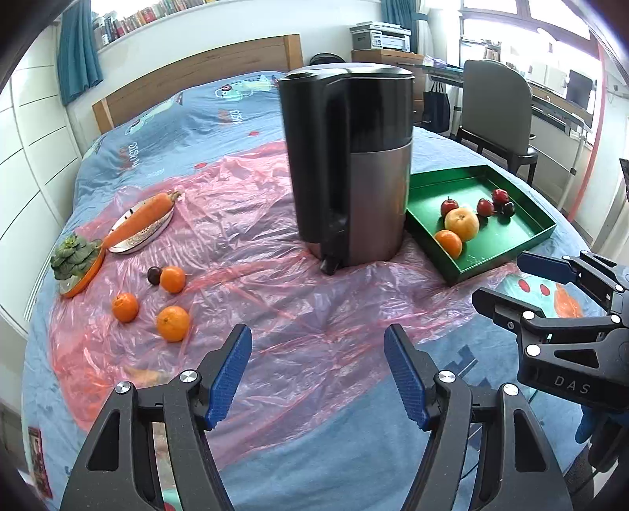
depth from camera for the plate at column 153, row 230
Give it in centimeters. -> It's roughly 40.3 cm from the lens.
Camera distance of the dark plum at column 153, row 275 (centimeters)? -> Roughly 31.1 cm from the viewpoint.
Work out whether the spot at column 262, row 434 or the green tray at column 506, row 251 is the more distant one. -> I think the green tray at column 506, row 251.
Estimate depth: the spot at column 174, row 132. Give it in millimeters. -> About 838 mm.
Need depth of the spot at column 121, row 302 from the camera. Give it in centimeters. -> Roughly 26.3 cm from the viewpoint.
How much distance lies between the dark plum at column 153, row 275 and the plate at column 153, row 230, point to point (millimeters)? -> ~147 mm
